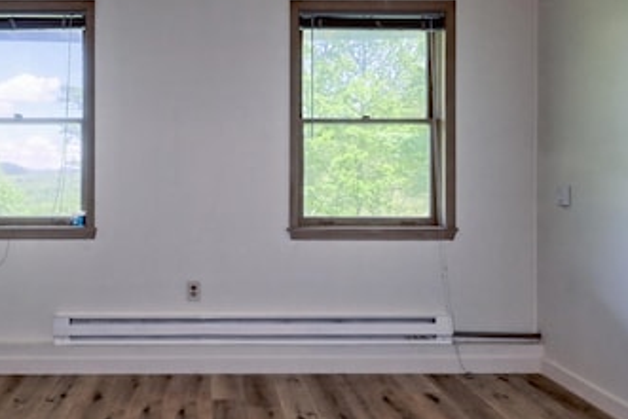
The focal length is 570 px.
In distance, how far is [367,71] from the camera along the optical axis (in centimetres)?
373

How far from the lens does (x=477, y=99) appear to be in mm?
3816

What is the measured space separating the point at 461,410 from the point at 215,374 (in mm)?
1395

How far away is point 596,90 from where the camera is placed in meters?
3.36

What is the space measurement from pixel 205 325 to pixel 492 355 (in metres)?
1.81

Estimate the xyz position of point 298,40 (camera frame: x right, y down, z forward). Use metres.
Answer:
(-0.11, -1.06, 3.58)

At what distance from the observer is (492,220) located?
12.7 feet

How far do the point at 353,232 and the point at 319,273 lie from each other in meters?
0.34

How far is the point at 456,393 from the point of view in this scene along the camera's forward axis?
348cm

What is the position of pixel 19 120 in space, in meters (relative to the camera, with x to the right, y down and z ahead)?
(-1.86, -0.56, 3.30)

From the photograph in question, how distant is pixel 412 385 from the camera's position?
3.55 metres

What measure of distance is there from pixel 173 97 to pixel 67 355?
5.71 feet

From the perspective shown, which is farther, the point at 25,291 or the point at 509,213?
the point at 509,213

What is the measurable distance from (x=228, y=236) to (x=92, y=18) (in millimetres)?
1614

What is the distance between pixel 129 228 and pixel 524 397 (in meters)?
2.48

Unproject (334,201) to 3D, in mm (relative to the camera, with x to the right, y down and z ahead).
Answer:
(110, -52, 3718)

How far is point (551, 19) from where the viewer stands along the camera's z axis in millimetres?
3723

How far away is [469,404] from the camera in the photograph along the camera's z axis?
3.33 meters

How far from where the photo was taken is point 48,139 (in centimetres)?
334
